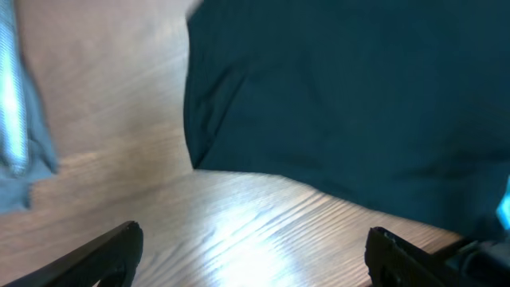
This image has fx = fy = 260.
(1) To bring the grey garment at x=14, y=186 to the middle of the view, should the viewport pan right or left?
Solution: left
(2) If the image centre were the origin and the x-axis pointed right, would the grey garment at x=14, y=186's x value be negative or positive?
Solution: negative
